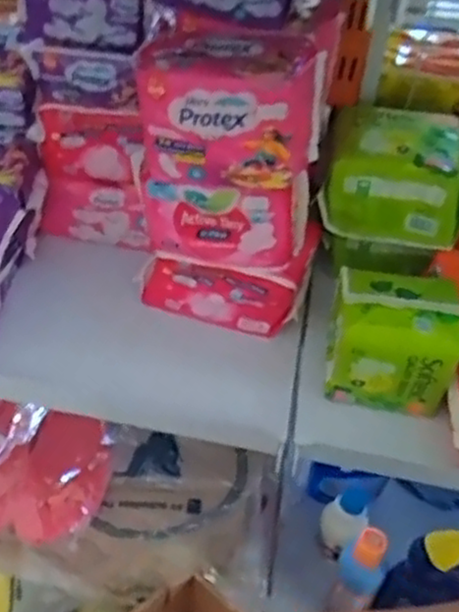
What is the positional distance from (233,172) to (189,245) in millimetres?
89

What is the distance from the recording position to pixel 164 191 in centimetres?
59.9

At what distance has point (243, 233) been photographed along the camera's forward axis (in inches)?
24.10

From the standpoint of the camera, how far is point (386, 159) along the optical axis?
61.5cm

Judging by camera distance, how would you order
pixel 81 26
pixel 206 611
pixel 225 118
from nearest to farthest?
pixel 225 118, pixel 81 26, pixel 206 611

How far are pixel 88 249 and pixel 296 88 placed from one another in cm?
31.6

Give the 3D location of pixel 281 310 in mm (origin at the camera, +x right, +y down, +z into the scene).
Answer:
(46, 4, 661)

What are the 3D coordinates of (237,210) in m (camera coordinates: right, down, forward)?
(0.006, -0.078, 0.596)

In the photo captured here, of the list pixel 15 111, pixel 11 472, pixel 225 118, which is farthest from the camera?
pixel 11 472

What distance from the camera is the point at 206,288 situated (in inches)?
26.06

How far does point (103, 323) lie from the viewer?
2.287 ft

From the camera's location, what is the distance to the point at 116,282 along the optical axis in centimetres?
73.4

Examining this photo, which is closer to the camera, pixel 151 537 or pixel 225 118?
pixel 225 118

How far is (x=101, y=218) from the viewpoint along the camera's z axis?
0.737m

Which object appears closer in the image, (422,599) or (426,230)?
(426,230)

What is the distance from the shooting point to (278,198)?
58.7 centimetres

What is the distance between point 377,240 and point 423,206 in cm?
5.4

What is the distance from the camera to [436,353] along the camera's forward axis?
0.570 m

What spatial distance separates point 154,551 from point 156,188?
0.412 m

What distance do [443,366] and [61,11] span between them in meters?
0.421

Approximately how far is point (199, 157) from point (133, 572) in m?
0.469

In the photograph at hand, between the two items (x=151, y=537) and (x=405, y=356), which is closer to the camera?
(x=405, y=356)

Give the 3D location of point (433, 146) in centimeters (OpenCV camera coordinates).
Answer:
(17.1, -13.5, 62.5)
